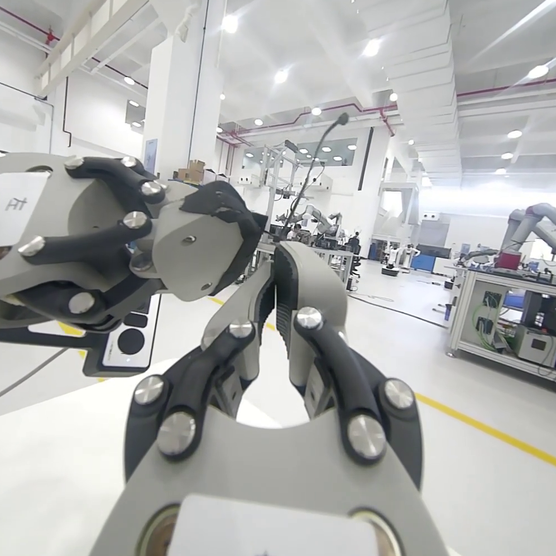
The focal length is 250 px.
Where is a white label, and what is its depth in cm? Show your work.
Location: (219, 534)
Opposite edges: (173, 533), (374, 533)
Size in the image = 374 - 173 = 201 px
Physical size ≈ 3.4 cm
Distance = focal length × physical size / size in the image = 250 × 3.4 / 201 = 4.2 cm
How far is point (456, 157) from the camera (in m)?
5.671
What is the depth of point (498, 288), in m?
2.404
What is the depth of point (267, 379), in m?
1.722
